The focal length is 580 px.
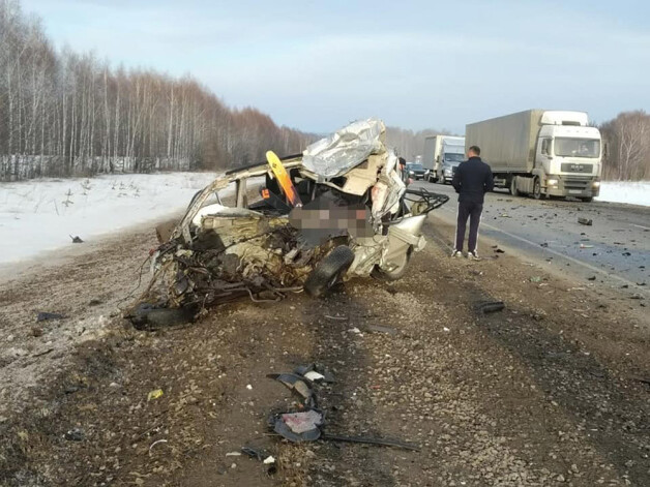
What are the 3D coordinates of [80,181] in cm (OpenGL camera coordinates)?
(-1490, 378, -3556)

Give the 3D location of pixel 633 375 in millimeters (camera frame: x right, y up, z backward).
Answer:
(2387, -1024, -4516)

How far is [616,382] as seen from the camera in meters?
4.37

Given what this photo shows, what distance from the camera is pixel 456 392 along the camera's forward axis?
13.5ft

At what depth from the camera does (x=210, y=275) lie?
18.7ft

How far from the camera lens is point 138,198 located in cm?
2702

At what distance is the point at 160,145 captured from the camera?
6431cm

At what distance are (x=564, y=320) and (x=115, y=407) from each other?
177 inches

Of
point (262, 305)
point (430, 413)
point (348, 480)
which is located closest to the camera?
point (348, 480)

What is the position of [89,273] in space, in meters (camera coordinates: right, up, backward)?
(-3.69, -0.47, -9.15)

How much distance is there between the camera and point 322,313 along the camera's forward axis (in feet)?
19.7

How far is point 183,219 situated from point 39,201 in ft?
60.4

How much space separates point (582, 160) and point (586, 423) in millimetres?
22716

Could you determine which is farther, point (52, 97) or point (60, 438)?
point (52, 97)

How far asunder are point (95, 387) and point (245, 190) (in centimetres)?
292

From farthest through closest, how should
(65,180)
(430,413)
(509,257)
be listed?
(65,180) → (509,257) → (430,413)

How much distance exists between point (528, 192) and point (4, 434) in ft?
84.6

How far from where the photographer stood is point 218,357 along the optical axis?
4691mm

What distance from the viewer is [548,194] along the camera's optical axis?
2495 cm

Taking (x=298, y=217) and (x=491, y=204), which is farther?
(x=491, y=204)

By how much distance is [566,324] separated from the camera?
5941 millimetres

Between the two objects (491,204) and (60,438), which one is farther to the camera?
(491,204)

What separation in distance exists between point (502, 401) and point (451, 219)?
13.6 metres
